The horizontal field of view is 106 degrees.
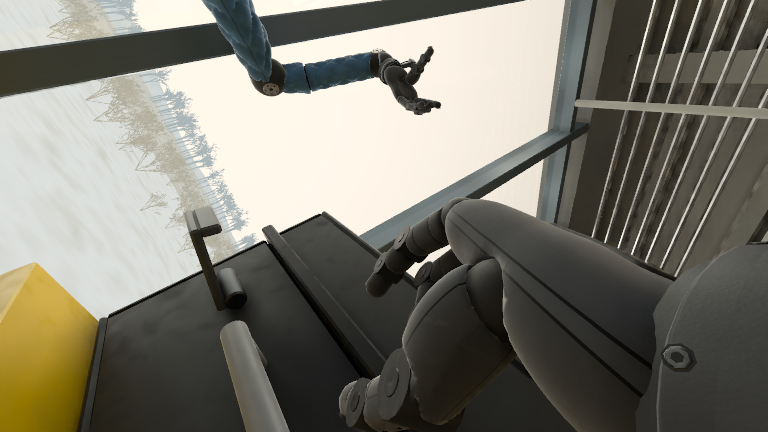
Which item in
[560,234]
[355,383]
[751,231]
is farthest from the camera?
[751,231]

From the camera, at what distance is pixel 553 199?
2.357 metres

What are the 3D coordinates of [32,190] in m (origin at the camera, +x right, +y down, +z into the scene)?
(-4.363, -0.317, 3.618)

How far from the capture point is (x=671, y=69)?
6.460 feet

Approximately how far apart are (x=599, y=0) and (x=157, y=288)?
7.962 meters

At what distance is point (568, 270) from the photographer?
64 millimetres

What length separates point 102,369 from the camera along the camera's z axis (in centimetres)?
24.7

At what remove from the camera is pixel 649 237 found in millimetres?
2906

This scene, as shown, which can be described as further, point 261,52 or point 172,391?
point 261,52

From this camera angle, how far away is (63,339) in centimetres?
24.3

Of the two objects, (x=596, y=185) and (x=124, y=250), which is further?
(x=124, y=250)

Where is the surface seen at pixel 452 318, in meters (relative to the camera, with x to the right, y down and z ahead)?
(0.019, 0.029, 0.082)

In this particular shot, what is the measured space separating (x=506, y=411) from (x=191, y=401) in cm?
21.6

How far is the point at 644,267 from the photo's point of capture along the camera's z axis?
0.065m

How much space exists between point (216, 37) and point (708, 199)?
3506 millimetres

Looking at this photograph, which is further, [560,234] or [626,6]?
[626,6]

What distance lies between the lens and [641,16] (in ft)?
6.595

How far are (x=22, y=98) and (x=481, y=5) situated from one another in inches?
283.49

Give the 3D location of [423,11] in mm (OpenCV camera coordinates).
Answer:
(137, -709, 1011)

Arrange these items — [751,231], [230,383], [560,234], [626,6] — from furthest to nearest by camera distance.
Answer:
1. [751,231]
2. [626,6]
3. [230,383]
4. [560,234]

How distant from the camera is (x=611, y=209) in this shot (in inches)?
118.48

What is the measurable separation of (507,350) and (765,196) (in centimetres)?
344.4

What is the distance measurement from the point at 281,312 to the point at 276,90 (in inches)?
26.45
